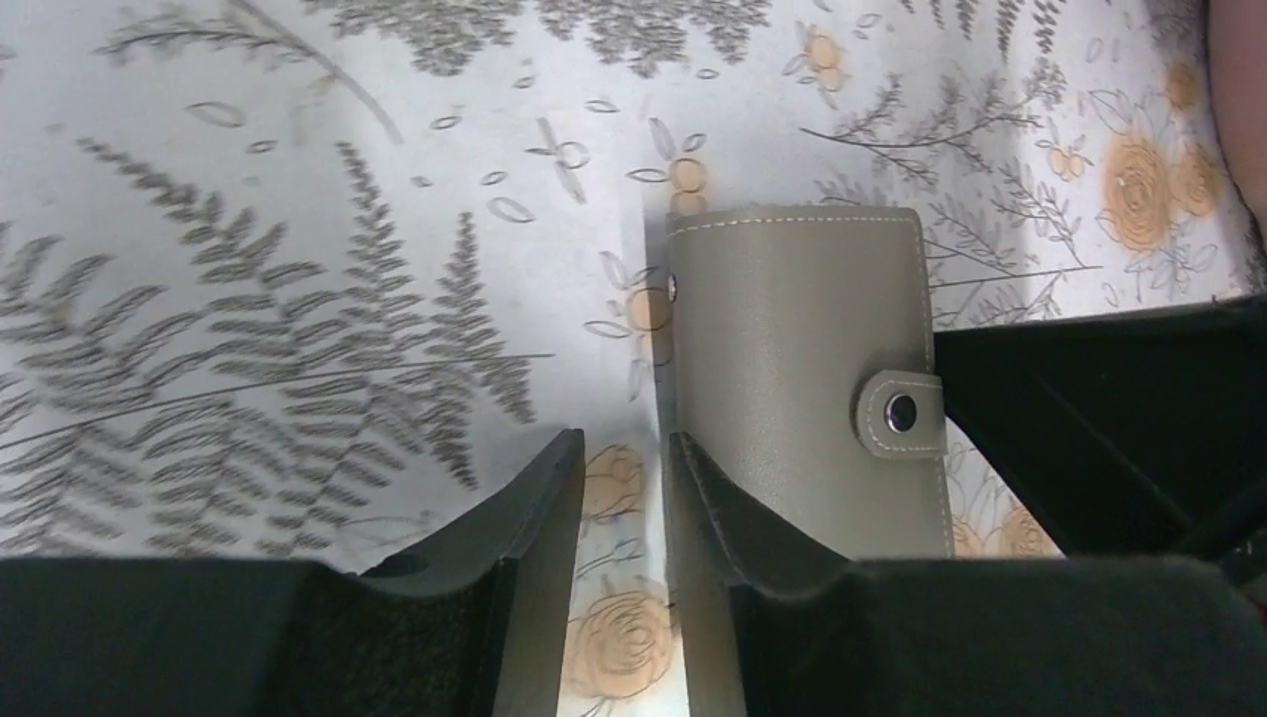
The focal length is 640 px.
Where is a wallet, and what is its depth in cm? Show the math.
Location: (812, 411)
Edge pixels: (677, 391), (935, 377)
Span in the image = sqrt((935 - 677)^2 + (391 - 377)^2) = 258 px
Actual span ≈ 6.6 cm
Depth = focal length * actual span / span in the image = 640 * 6.6 / 258 = 16.4 cm
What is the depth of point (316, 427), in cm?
13.0
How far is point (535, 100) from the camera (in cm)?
14.9
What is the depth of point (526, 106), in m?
0.149
